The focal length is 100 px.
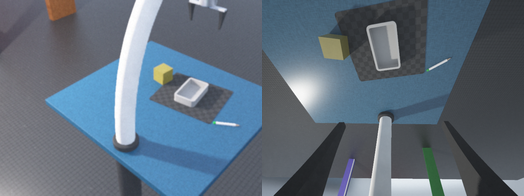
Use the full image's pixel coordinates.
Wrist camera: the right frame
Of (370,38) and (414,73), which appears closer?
(370,38)

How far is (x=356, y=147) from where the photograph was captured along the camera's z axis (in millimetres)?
2301

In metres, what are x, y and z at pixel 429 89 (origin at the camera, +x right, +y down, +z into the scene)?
(0.159, -0.039, 0.457)

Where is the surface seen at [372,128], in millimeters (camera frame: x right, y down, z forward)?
(-368, 543, 1862)

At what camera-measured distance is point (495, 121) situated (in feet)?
5.627

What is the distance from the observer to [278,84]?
4.269 feet

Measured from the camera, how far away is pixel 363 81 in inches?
17.17

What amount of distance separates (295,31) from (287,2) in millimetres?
69

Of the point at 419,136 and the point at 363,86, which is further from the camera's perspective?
the point at 419,136

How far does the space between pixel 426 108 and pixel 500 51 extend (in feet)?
3.815

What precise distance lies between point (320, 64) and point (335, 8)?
7.74 inches

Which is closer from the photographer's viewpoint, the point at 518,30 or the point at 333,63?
the point at 333,63

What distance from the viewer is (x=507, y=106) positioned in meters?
1.502

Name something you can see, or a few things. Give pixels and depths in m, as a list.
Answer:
- cube (334, 46): 0.298 m
- tray (384, 45): 0.345 m
- pen (438, 64): 0.381 m

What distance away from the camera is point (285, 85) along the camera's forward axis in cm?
131.0

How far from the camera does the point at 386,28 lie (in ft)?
1.038

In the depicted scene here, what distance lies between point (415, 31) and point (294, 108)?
2025mm

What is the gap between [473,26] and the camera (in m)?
0.314
